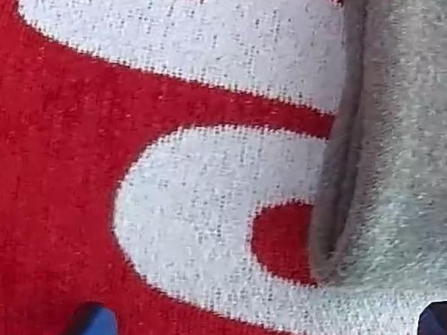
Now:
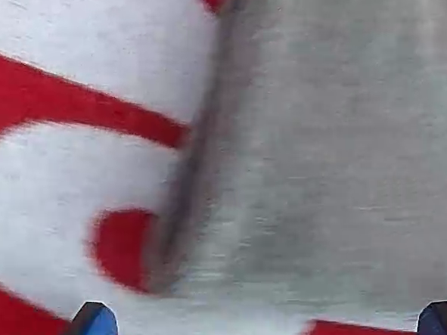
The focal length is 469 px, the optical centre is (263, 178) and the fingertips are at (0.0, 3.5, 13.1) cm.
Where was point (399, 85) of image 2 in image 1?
out of view
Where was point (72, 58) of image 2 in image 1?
[206, 63]
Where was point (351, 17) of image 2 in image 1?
out of view
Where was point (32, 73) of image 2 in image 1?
[168, 82]
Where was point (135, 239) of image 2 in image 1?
[298, 232]
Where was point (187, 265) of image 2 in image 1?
[354, 252]
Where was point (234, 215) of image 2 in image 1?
[393, 198]
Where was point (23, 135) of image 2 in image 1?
[169, 143]
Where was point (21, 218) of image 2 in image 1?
[178, 224]
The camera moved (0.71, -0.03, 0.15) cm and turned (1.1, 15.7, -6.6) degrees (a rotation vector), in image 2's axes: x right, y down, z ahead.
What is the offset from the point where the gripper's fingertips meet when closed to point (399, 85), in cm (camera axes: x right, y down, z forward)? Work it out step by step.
Match in image 1: out of view, so can't triangulate
Estimated depth ≈ 17.5 cm
Right of the camera ≈ 5.3 cm
Down from the camera ≈ -3.6 cm
Offset = (right, down, depth) − fingertips = (5.3, -3.6, 17.5) − (0.0, 3.5, 13.1) = (5.3, -7.1, 4.4) cm
Between the fingers? no
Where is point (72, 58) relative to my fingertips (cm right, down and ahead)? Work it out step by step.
Match in image 1: (206, 63)
Lens distortion: too large to triangulate
Estimated depth ≈ 12.4 cm
Right of the camera ≈ -5.5 cm
Down from the camera ≈ -3.4 cm
Offset = (right, down, depth) − fingertips = (-5.5, -3.4, 12.4) − (0.0, 3.5, 13.1) = (-5.5, -6.9, -0.7) cm
Between the fingers? no
